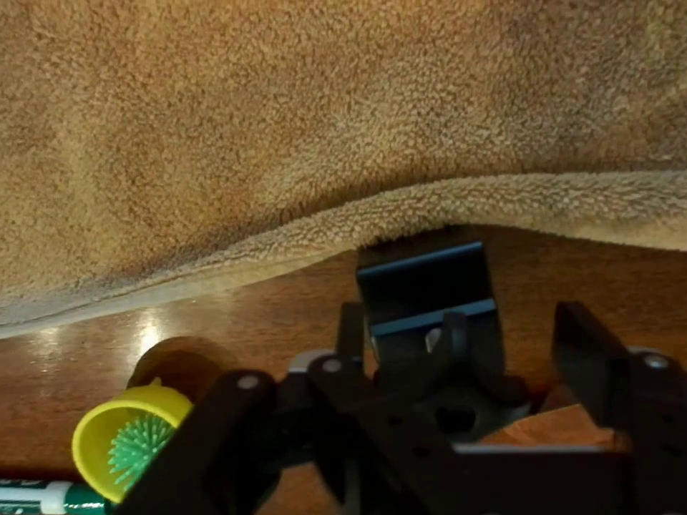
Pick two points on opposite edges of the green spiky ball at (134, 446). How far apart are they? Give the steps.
Actual size ≈ 3.4 cm
Endpoints: (113, 474), (158, 417)
Apparent size = sqrt((158 - 113)^2 + (474 - 417)^2) = 73 px
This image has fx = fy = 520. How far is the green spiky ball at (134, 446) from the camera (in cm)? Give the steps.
Distance from the camera = focal length * actual size / apparent size = 520 * 3.4 / 73 = 24.2 cm
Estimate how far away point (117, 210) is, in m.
0.23
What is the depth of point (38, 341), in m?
0.26
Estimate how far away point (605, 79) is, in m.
0.21
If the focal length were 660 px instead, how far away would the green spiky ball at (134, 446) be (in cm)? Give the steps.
Distance from the camera = focal length * actual size / apparent size = 660 * 3.4 / 73 = 30.7 cm
